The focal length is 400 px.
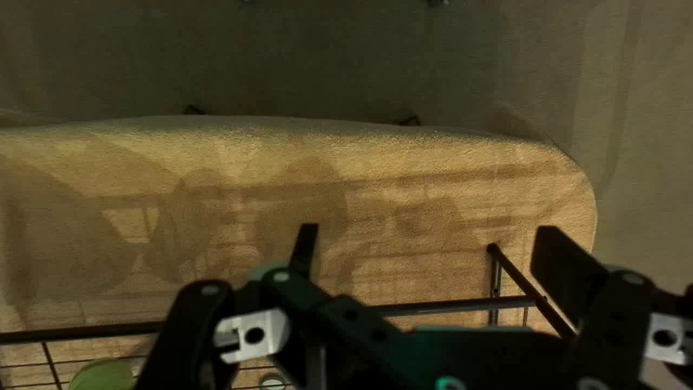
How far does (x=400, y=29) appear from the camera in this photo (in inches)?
47.04

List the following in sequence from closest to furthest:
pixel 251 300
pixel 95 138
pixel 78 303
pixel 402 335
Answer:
1. pixel 402 335
2. pixel 251 300
3. pixel 95 138
4. pixel 78 303

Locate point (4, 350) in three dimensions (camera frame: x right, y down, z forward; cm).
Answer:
(-54.9, 24.5, 63.4)

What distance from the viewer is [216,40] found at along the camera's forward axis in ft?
3.857

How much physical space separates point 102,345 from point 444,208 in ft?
1.909

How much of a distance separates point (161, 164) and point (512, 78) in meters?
1.106

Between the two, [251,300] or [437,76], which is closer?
[251,300]

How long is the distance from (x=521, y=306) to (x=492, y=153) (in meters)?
0.211

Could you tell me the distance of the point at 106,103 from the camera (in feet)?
4.002

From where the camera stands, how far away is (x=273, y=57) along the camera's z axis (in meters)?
1.198

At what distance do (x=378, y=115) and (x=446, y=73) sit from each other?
24.5cm

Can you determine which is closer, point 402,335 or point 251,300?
point 402,335

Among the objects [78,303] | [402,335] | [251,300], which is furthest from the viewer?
[78,303]

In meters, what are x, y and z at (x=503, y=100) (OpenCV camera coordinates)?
(0.497, -0.311, 1.281)

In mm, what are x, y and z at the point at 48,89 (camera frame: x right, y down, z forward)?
(-907, -325, 1201)

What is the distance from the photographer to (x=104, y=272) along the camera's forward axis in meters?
0.590

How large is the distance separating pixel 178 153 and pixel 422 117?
89.9cm

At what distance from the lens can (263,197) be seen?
0.565 metres

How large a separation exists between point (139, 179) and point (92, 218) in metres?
0.094

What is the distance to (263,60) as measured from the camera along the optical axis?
3.939 feet

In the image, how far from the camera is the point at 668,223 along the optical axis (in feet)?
4.754

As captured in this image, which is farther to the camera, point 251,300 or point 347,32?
point 347,32

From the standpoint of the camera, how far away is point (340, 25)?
1181 mm
